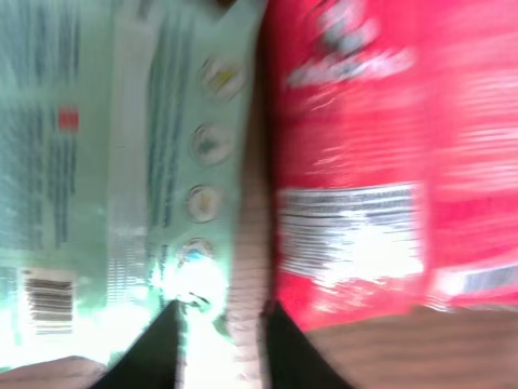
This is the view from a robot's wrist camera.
Is the black-and-white barcode near [49, 303] sitting left or right of the fingertips?
a: right
b: left
b
Which way is the glossy red foil pouch near [400, 162] from the fingertips, left or right, and how far?
a: right: 5.8 centimetres
b: left: 5.8 centimetres
a
Q: lateral offset of the pale green printed plastic packet near [89, 184] from the end effector's fingertips.
a: left: 3.7 centimetres
b: right: 3.7 centimetres
a
What advance is still needed to bring the fingertips level with the pale green printed plastic packet near [89, 184]?
2.1 centimetres
Gripper vs the glossy red foil pouch near [400, 162] in the camera picture: move up or move down to point straight at it?
a: down
b: up
b
How far away does the glossy red foil pouch near [400, 162] sit from the point where this was shot?
a: 21.0 centimetres
b: 11.0 centimetres
c: 39.9 centimetres
d: 5.8 centimetres
b
